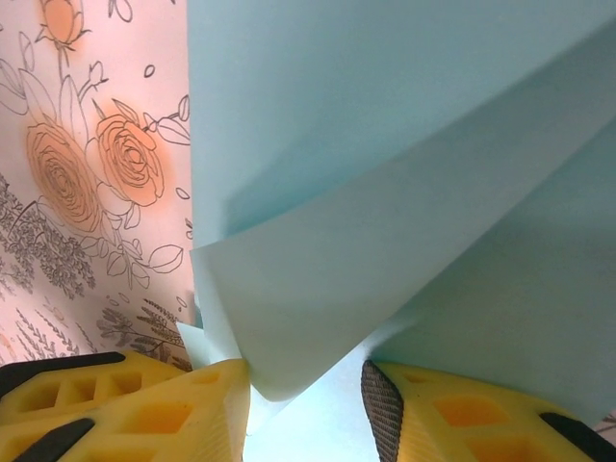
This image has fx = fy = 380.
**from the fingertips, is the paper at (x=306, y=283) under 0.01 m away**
No.

